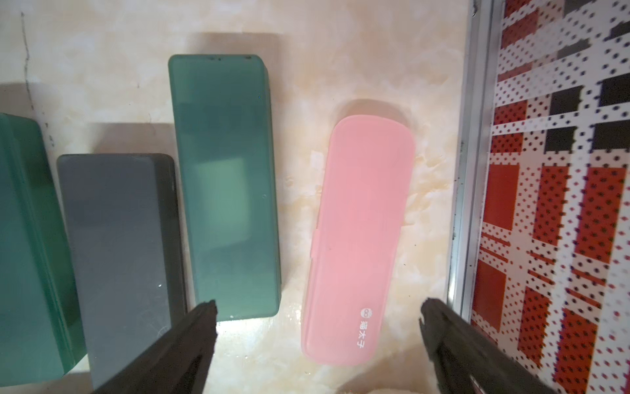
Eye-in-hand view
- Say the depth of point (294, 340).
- around 8.8 in
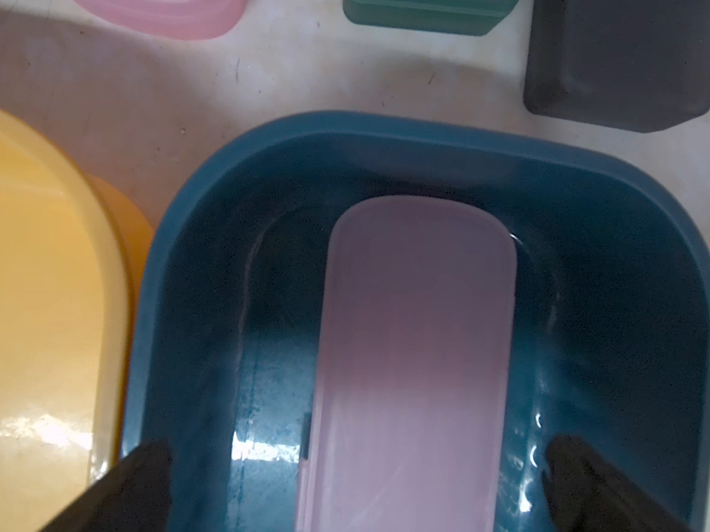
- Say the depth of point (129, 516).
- around 3.3 in
